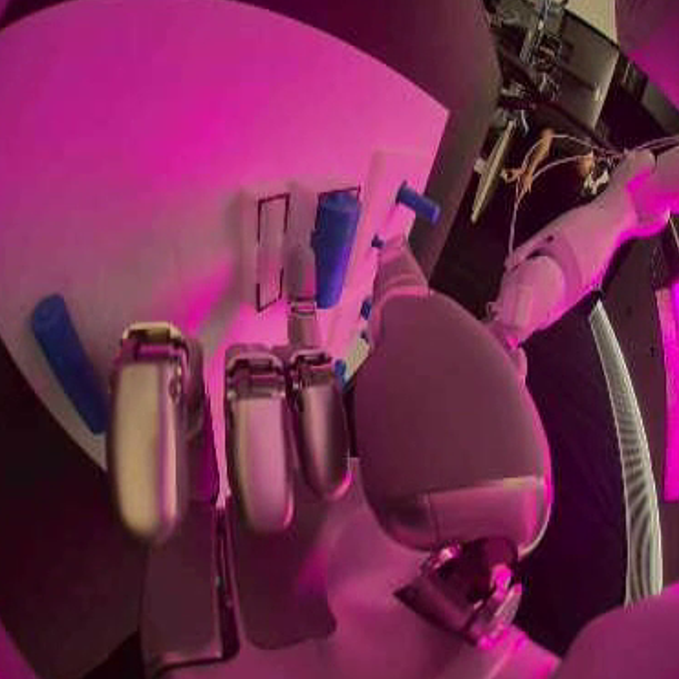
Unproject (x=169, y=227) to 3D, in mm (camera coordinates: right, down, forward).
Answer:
(-70, -35, 83)

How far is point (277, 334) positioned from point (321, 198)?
8.9cm

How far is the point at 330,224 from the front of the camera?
13.2 cm

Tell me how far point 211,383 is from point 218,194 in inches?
3.74

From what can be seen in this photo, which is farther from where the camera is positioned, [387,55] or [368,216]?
[368,216]

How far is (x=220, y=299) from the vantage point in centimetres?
12.4

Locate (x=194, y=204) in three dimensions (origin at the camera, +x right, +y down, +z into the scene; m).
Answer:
(-0.061, -0.044, 0.087)

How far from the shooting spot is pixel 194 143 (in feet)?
0.24

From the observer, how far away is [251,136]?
9.1cm

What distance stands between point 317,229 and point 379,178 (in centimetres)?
8.6

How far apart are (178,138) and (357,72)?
4.28 inches

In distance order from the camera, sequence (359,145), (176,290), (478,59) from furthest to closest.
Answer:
(478,59) > (359,145) > (176,290)

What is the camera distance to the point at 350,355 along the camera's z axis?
37.9 cm

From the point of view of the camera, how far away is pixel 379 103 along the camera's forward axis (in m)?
0.14

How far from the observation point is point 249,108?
0.08 meters

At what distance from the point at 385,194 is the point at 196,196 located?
166mm

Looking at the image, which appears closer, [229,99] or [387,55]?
[229,99]

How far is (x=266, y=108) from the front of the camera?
88 mm

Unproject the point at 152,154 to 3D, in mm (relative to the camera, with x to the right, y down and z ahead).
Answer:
(-67, -51, 63)

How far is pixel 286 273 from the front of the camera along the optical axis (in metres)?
0.14

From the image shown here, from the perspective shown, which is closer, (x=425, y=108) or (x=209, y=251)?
(x=209, y=251)

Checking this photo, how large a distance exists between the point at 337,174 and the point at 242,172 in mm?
72

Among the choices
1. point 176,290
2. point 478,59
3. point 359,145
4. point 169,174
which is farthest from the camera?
point 478,59
